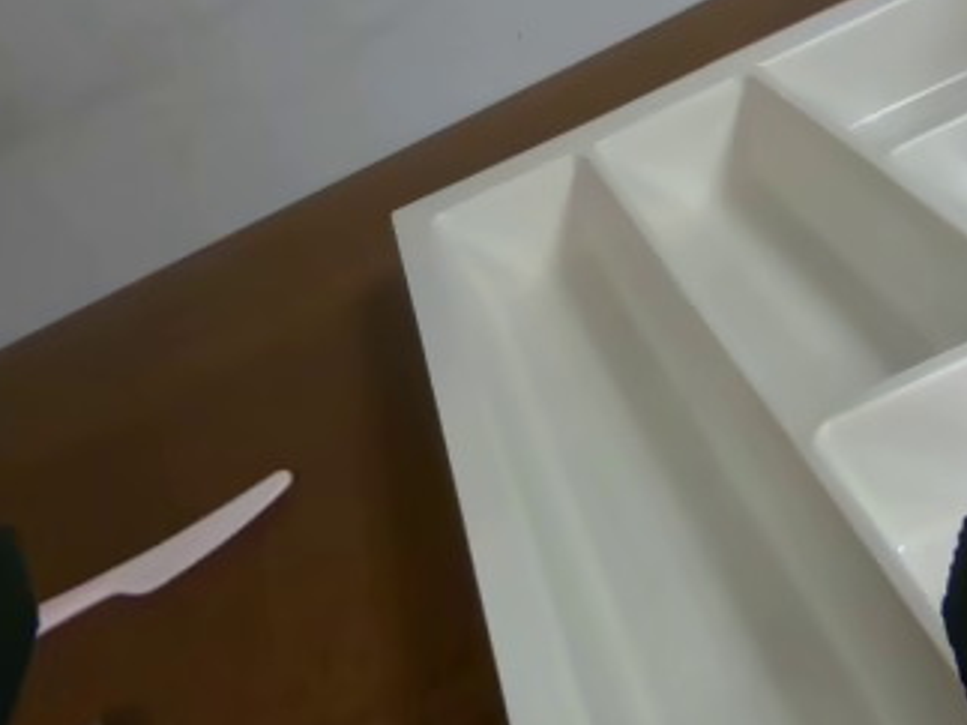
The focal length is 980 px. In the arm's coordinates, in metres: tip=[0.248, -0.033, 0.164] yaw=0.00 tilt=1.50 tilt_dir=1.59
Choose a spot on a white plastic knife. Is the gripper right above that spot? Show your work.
White plastic knife: pixel (163, 561)
Spot straight below the gripper: below the picture
Gap right in the picture ≈ -0.210 m
Gap up in the picture ≈ 0.202 m
Picture right, in the arm's axes = (cos(yaw), sin(yaw)) = (cos(0.00), sin(0.00)) = (1.000, 0.000)
Picture up, in the arm's axes = (-sin(yaw), cos(yaw)) = (0.000, 1.000)
Move = gap right · picture right + gap up · picture up = -0.210 · (1.000, 0.000) + 0.202 · (0.000, 1.000) = (-0.210, 0.202) m
New position = tip + move = (0.248, -0.033) + (-0.210, 0.202) = (0.038, 0.169) m
Length of the move = √((-0.210)² + 0.202²) = 0.291 m
Lined up (within 0.02 m)? 0.291 ≥ 0.02, so no
